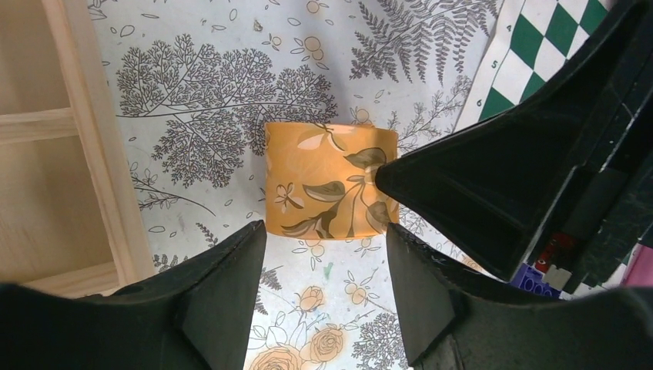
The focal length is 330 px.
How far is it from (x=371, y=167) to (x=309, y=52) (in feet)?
0.318

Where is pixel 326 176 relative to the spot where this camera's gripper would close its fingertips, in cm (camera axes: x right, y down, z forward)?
(0.2, -2.5, 2.4)

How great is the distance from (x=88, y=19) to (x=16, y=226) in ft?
0.374

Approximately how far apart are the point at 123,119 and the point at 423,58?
213 millimetres

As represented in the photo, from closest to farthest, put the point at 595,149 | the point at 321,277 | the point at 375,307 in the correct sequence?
1. the point at 595,149
2. the point at 321,277
3. the point at 375,307

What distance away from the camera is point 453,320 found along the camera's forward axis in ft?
0.229

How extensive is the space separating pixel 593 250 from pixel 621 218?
0.045ft

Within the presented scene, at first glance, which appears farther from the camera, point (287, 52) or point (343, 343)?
point (343, 343)

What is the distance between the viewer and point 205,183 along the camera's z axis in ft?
0.666

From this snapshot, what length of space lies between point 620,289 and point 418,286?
65mm

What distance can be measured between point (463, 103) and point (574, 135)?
18.0 centimetres

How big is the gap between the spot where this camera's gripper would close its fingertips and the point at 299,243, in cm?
8.7

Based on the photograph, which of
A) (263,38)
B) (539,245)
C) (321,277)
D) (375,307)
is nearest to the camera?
(539,245)

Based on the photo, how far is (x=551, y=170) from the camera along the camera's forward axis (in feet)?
0.398

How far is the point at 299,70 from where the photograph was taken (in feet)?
0.723

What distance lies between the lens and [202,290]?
7.8 centimetres

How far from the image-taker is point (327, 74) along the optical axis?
8.98 inches

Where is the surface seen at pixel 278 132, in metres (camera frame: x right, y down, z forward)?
(-0.027, -0.030, 0.179)

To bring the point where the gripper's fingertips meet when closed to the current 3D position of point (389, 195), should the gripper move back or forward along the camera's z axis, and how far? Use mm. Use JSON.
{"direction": "forward", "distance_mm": 24}

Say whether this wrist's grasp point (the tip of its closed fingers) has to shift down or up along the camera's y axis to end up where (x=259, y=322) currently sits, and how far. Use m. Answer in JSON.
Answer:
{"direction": "down", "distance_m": 0.072}

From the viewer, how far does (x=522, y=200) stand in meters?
0.131

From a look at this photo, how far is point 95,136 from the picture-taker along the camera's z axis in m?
0.133

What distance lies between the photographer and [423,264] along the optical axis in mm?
95

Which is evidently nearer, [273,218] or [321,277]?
[273,218]

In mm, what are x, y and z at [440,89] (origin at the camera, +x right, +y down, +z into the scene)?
(91, -80, 267)

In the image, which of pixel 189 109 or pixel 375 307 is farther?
pixel 375 307

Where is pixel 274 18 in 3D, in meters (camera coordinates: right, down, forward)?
(-0.034, -0.109, 0.211)
